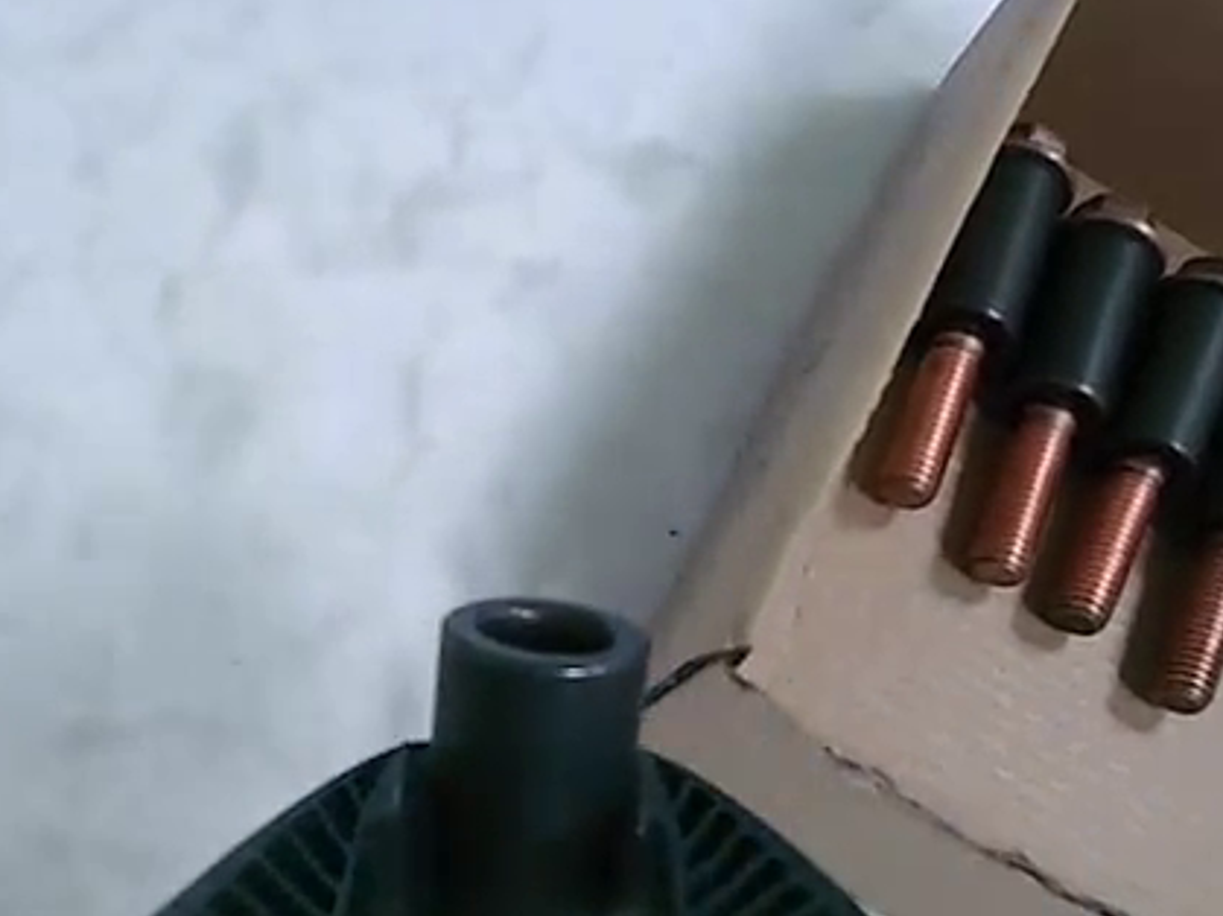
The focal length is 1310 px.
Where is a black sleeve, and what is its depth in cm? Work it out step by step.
Position in the image: (515, 885)
Endpoints: (419, 803), (637, 823)
Span in the image = sqrt((637 - 419)^2 + (823 - 803)^2) = 219 px
Real span: about 2.1 cm
Depth = focal length * real span / span in the image = 1310 * 2.1 / 219 = 12.6 cm
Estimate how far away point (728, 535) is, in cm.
18.2
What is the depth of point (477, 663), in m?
0.12
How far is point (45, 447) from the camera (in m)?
0.18
